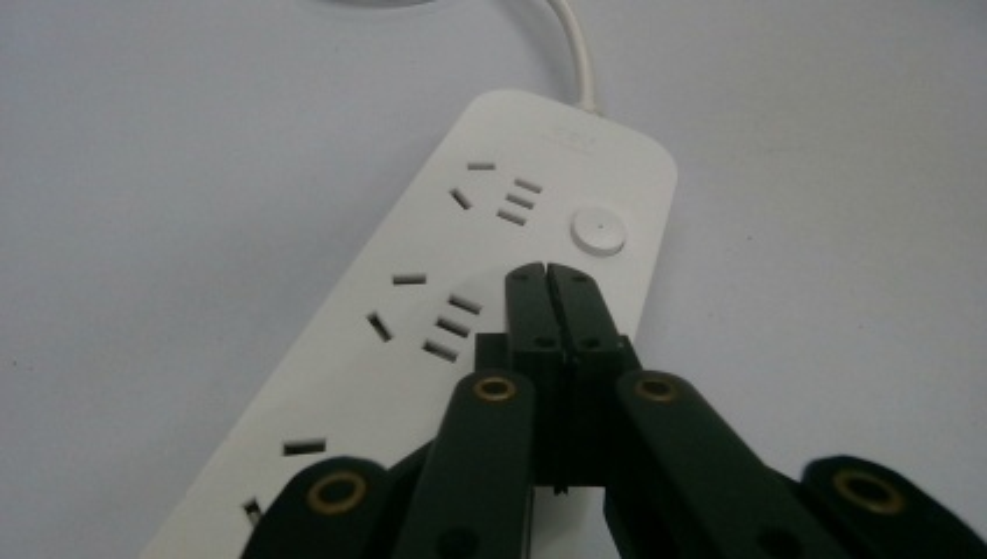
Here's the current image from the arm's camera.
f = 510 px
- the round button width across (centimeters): 1.4
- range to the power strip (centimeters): 13.8
